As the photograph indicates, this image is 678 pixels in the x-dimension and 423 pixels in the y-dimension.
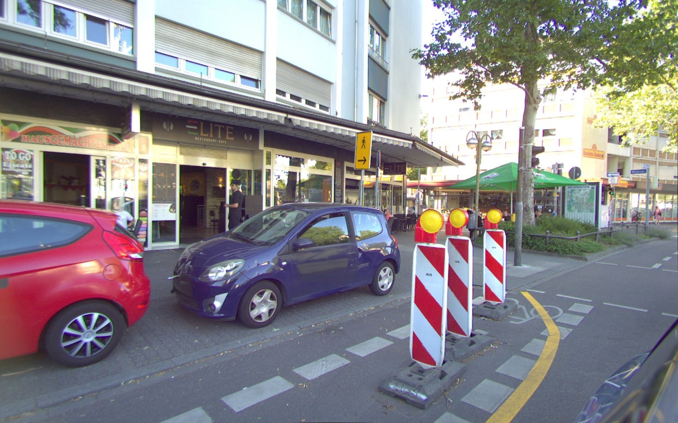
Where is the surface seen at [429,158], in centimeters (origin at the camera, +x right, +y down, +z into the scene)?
(503, -250, 1862)

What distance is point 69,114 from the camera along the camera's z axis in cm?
763

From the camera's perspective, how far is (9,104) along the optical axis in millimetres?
6984

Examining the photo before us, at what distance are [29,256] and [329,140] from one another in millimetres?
10619

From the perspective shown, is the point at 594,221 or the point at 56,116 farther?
the point at 594,221

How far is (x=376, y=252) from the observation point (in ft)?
18.3

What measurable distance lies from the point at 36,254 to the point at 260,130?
8.22 metres

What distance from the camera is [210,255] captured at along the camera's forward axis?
4.30 meters

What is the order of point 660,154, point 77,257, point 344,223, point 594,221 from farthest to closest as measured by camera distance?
1. point 660,154
2. point 594,221
3. point 344,223
4. point 77,257

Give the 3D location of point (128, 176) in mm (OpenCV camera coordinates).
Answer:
(-4954, -731, 8437)

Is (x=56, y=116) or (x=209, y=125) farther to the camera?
(x=209, y=125)

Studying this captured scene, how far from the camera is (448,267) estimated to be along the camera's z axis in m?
8.23

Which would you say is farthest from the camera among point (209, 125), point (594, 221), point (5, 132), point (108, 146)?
point (594, 221)

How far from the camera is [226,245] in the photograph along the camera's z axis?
4.47m

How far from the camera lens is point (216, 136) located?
32.2 ft

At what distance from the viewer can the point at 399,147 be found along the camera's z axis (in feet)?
48.1

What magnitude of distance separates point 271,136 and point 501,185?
12.6m

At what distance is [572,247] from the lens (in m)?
10.3

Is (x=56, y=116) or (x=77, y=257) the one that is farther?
(x=56, y=116)

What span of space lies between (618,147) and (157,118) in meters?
37.9

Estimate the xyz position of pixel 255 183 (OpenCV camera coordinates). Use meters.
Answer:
(-2.55, -0.77, 11.39)

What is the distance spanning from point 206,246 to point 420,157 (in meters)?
15.1

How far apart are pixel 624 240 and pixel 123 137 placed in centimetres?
1643
